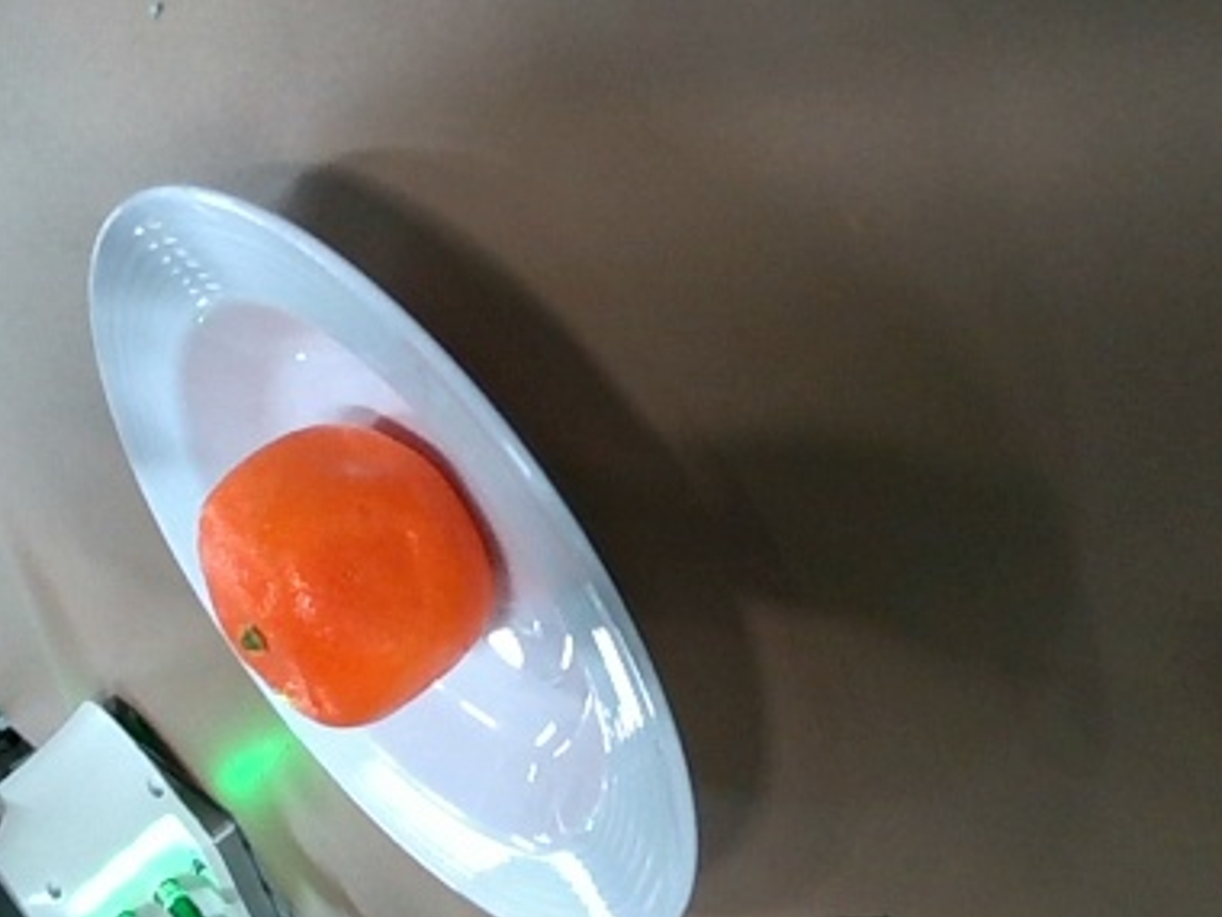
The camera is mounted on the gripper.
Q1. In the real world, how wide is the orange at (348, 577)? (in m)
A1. Probably around 0.068 meters.

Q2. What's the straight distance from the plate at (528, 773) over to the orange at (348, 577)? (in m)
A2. Looks like 0.083 meters.

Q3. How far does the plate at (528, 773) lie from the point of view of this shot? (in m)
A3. It's about 0.325 meters away.

